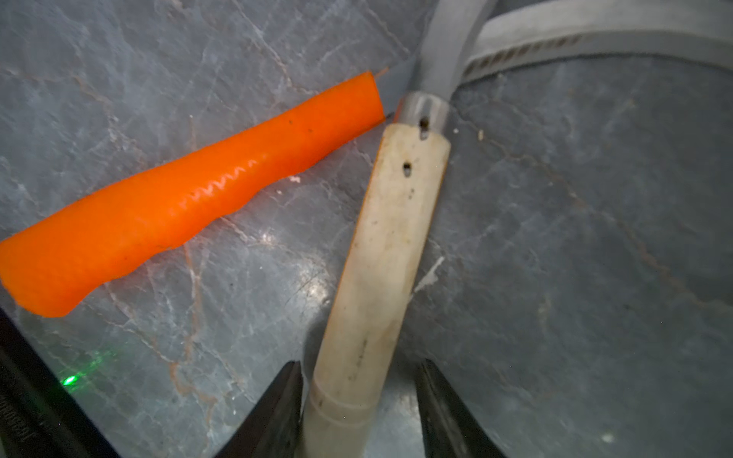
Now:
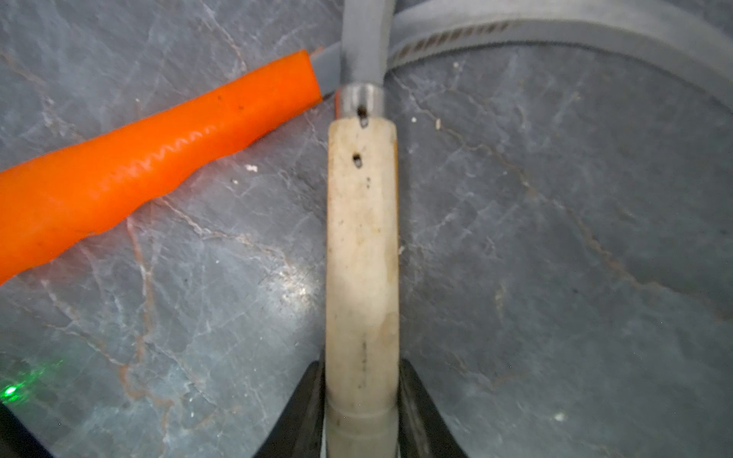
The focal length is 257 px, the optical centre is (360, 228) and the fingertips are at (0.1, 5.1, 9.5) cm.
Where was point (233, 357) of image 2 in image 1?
[273, 359]
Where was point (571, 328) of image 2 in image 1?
[622, 345]
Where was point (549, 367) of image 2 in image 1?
[597, 385]
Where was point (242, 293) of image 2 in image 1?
[283, 298]
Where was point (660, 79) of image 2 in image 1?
[726, 84]
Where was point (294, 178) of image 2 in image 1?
[335, 189]
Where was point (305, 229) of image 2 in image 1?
[345, 238]
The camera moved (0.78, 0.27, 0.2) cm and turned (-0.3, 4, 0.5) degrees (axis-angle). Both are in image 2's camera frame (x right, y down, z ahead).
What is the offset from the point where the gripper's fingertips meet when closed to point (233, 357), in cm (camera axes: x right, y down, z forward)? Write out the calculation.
Match in image 1: (273, 359)
Lens distortion: small
With the camera's turn undone = (273, 359) rotated by (0.3, -4, -0.5) degrees = (254, 362)
Parallax in x = 254 − 233 = 21 px
Pixels from centre = 254 − 360 = -106 px
Depth = (focal length × move right − pixels from centre × move ahead) ÷ parallax = (257 × 0.78 − (-106) × 0.2) ÷ 21 = (200.46 − (-21.2)) ÷ 21 = 221.66 ÷ 21 = 10.6 cm
Right of the camera ≈ -5.2 cm
Down from the camera ≈ 4.9 cm
Offset = (right, down, depth) − fingertips = (-5.2, 4.9, 10.6) − (0.1, 5.1, 9.5) = (-5.3, -0.2, 1.1) cm
Would the fingertips close on that exact spot? no
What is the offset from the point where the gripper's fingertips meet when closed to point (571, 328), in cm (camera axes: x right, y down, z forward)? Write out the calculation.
Match in image 1: (622, 345)
Lens distortion: small
With the camera's turn undone = (622, 345) rotated by (0.3, -4, -0.5) degrees = (588, 334)
Parallax in x = 588 − 571 = 17 px
Pixels from centre = 588 − 360 = 228 px
Depth = (focal length × move right − pixels from centre × move ahead) ÷ parallax = (257 × 0.78 − 228 × 0.2) ÷ 17 = (200.46 − 45.6) ÷ 17 = 154.86 ÷ 17 = 9.1 cm
Right of the camera ≈ 7.5 cm
Down from the camera ≈ 3.3 cm
Offset = (right, down, depth) − fingertips = (7.5, 3.3, 9.1) − (0.1, 5.1, 9.5) = (7.4, -1.8, -0.4) cm
Would the fingertips close on that exact spot? no
